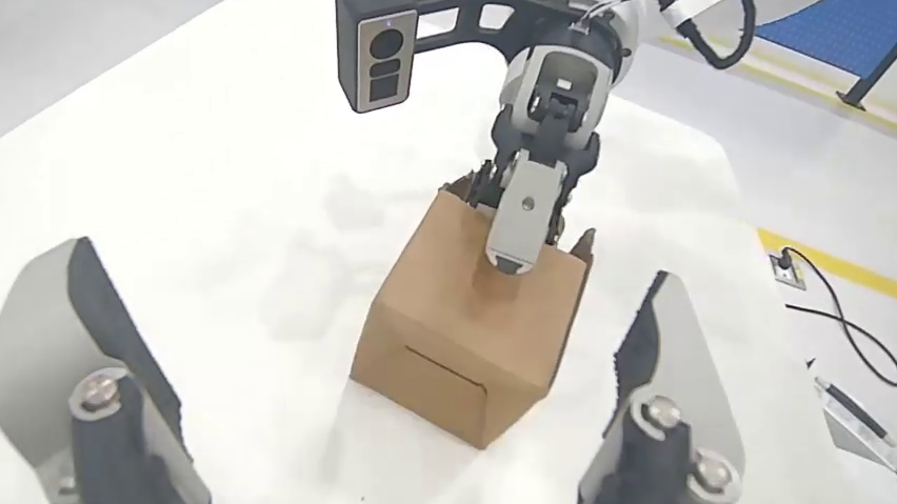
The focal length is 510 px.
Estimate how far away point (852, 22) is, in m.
2.425
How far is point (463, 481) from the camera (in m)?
0.247
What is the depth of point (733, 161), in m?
1.881
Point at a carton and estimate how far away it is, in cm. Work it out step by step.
Location: (474, 319)
Edges: (386, 280), (558, 366)
Size in pixels = √((558 − 386)² + (366 − 280)²) = 192 px
Physical size ≈ 8.3 cm
Depth = focal length × physical size / size in pixels = 510 × 8.3 / 192 = 22.0 cm
